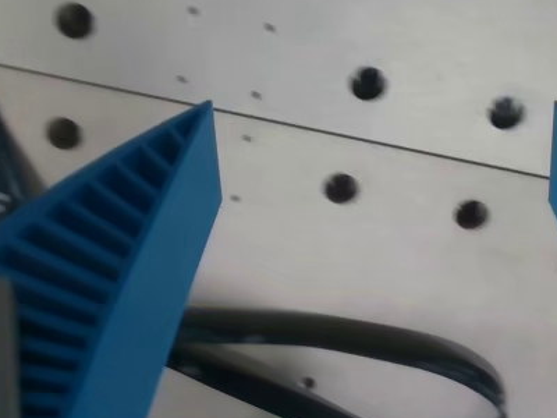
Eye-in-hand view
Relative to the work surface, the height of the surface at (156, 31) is 0 millimetres.
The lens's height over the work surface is 378 millimetres.
